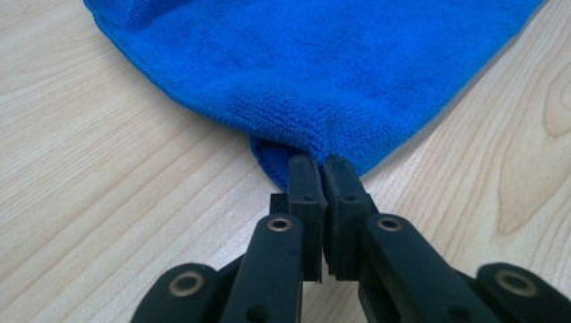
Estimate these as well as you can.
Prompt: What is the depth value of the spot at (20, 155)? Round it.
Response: Somewhere near 14 centimeters.

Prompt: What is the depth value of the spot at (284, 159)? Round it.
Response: Somewhere near 11 centimeters.

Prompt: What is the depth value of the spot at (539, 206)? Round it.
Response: Somewhere near 12 centimeters.

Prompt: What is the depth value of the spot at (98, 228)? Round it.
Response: Somewhere near 12 centimeters.

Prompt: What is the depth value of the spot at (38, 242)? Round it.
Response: Somewhere near 12 centimeters.

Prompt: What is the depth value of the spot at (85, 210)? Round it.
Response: Somewhere near 12 centimeters.

